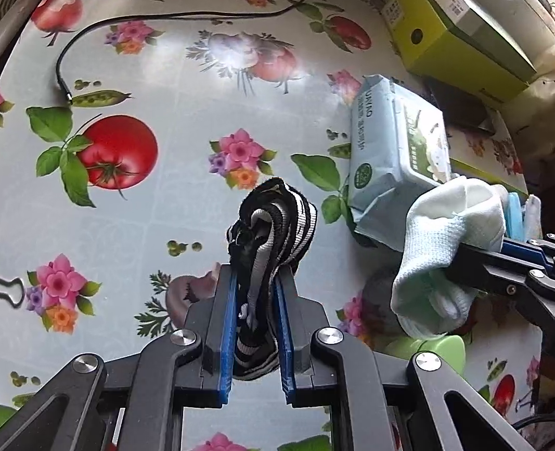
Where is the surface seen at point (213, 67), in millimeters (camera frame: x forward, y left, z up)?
(282, 62, 154)

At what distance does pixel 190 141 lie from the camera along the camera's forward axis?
25.5cm

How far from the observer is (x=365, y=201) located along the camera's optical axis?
10.63 inches

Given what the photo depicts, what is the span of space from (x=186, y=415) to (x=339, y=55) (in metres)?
0.413

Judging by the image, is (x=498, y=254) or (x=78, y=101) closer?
(x=498, y=254)

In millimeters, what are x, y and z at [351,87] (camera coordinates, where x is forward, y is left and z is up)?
(345, -90, 160)

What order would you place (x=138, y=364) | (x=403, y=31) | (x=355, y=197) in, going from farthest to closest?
(x=403, y=31) > (x=355, y=197) > (x=138, y=364)

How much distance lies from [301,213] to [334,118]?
0.235 meters

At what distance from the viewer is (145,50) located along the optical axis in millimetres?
260

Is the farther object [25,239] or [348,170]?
[348,170]

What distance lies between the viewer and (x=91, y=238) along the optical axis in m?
0.207

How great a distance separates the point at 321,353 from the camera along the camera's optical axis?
0.080 meters

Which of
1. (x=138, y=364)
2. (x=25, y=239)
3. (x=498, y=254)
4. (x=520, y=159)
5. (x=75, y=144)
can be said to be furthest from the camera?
(x=520, y=159)

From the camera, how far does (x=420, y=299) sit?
0.136 metres

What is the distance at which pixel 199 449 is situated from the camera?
0.195 m

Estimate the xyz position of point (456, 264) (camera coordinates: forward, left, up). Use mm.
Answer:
(131, -83, -20)

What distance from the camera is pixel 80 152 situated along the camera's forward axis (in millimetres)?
217

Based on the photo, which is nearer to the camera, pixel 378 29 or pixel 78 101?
pixel 78 101

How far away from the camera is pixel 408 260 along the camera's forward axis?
135 millimetres

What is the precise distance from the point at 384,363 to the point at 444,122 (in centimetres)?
43.2

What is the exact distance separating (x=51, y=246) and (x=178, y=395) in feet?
0.622

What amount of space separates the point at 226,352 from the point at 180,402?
18 millimetres

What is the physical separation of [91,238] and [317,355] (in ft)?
0.640
